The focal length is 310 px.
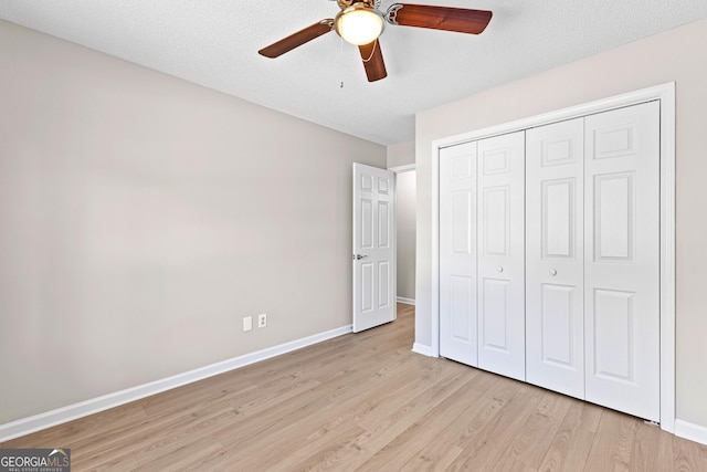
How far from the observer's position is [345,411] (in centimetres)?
215

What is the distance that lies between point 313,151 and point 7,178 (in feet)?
7.85

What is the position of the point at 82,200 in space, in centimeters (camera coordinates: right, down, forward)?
(-184, -24, 211)

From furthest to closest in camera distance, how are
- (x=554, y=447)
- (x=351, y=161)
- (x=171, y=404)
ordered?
(x=351, y=161)
(x=171, y=404)
(x=554, y=447)

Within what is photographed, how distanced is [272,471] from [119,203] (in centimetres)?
203

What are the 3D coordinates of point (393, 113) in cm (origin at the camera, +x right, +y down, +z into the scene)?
(42, -128, 324)

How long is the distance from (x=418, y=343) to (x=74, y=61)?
11.8ft

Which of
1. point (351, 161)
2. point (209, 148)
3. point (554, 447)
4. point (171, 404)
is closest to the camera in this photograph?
point (554, 447)

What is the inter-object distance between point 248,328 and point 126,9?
2490 mm

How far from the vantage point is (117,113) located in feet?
7.37

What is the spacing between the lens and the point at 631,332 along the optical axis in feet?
6.81

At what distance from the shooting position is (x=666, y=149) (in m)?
1.93

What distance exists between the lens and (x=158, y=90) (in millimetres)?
2434

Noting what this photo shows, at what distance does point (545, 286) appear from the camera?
8.04ft

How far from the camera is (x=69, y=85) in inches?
81.1

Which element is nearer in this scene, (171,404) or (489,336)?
(171,404)

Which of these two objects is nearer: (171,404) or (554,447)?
(554,447)

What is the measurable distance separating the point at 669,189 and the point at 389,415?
2.29 meters

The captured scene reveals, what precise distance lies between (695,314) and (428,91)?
2.40m

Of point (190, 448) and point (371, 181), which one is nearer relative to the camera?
point (190, 448)

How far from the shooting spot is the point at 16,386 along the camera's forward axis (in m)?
1.88

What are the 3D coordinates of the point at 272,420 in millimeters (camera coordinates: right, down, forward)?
(-538, 1223, 2061)

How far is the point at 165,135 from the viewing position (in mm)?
2463
